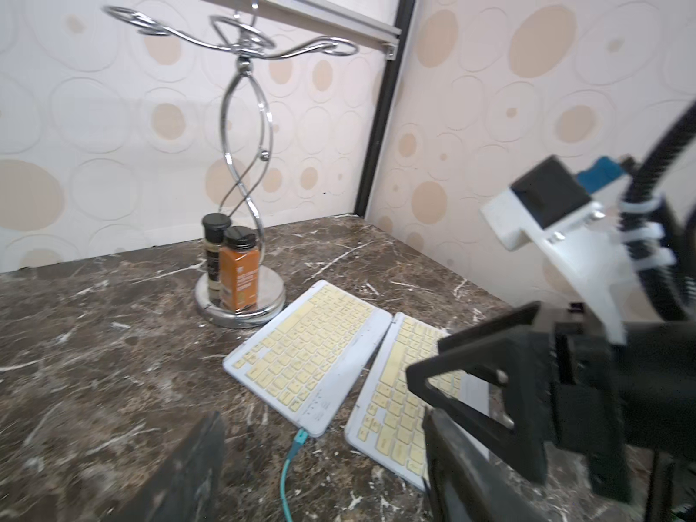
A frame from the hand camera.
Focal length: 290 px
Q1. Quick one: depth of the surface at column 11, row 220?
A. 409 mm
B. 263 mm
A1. A

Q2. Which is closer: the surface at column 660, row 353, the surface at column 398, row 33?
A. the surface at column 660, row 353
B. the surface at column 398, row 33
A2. A

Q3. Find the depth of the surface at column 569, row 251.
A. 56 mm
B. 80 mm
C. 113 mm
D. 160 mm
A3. D

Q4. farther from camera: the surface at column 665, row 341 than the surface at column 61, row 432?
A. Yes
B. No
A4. B

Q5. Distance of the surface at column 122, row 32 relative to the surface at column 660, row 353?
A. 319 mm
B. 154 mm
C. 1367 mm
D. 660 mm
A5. D

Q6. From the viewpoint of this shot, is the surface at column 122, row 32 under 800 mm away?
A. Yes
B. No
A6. A

